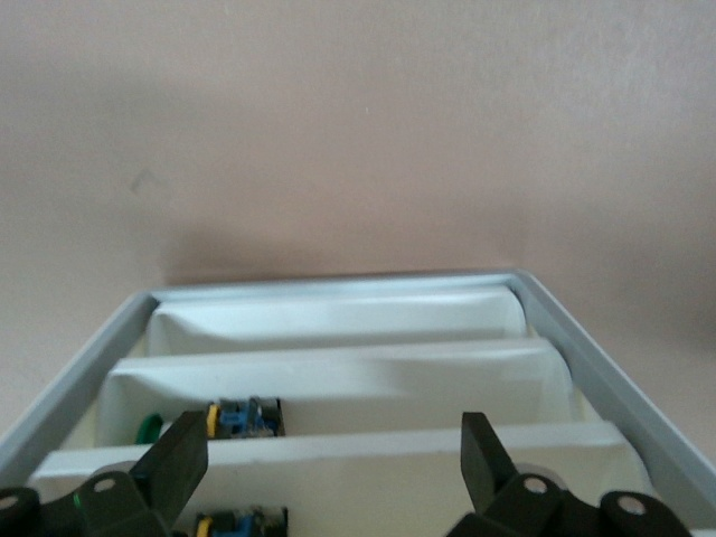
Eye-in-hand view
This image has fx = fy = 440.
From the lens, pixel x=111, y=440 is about 23 cm away.
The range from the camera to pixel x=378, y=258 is 31 cm.
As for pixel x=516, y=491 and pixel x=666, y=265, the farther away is pixel x=666, y=265.
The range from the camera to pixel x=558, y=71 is 26 cm.
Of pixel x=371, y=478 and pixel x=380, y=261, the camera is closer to pixel x=371, y=478.
